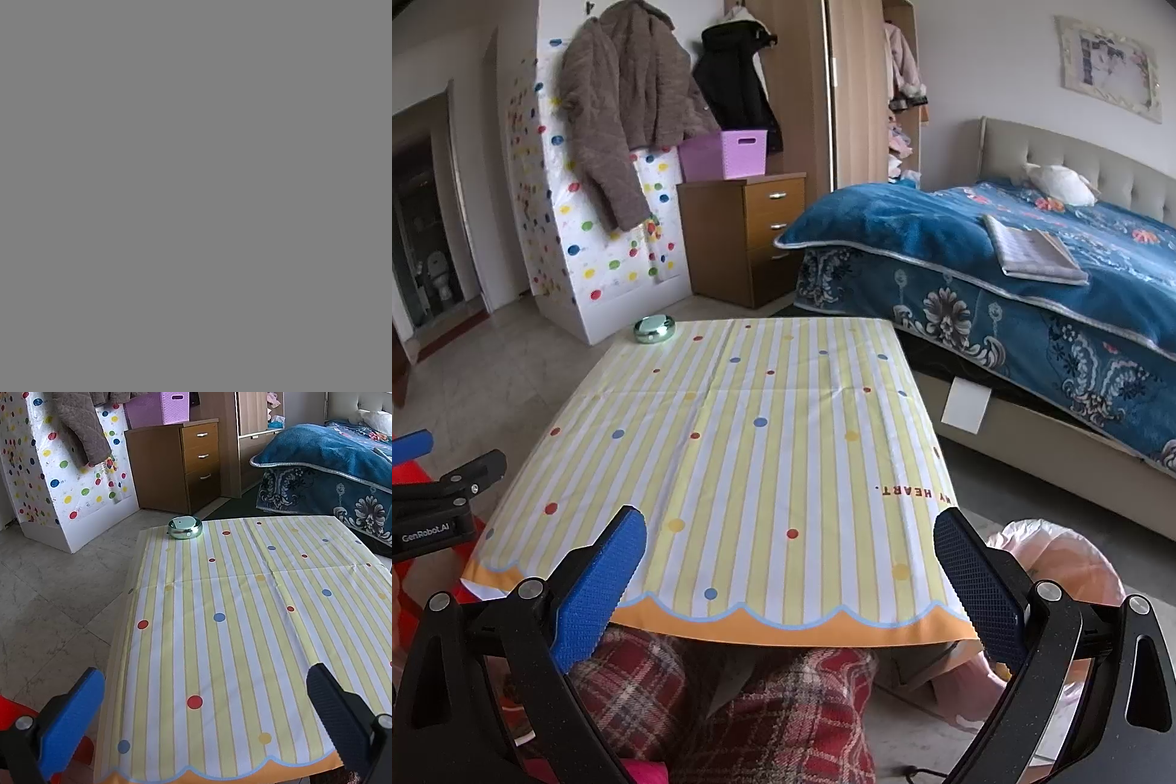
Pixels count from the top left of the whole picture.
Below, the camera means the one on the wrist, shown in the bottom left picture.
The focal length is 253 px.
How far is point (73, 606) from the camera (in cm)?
101.7
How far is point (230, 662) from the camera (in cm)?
26.7
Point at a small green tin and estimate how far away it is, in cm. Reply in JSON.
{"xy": [185, 527], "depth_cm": 46.5}
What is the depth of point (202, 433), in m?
1.276
